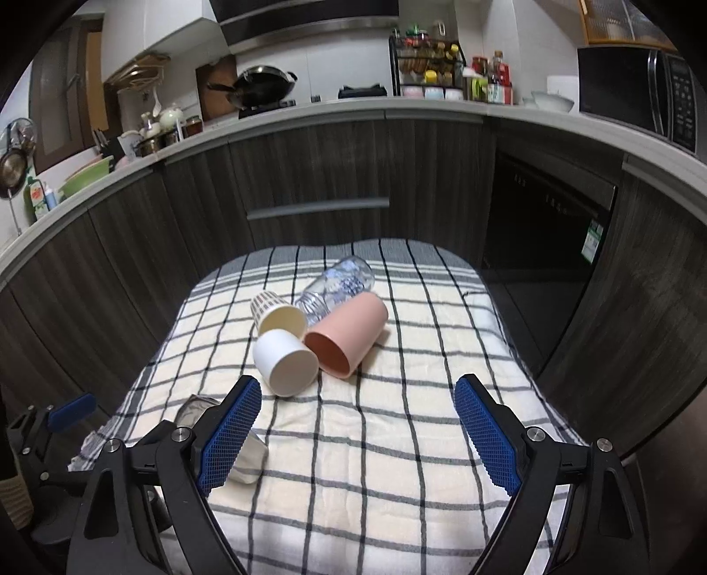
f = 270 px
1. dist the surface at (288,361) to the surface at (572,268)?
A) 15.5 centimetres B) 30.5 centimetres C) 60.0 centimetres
C)
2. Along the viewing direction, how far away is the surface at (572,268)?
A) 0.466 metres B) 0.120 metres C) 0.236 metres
A)
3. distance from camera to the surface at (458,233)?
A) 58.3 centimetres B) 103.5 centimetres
B)
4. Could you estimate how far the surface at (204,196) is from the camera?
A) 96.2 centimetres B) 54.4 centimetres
A)
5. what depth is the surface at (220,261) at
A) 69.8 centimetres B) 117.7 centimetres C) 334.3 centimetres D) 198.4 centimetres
B)
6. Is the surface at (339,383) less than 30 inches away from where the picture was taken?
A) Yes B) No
A)
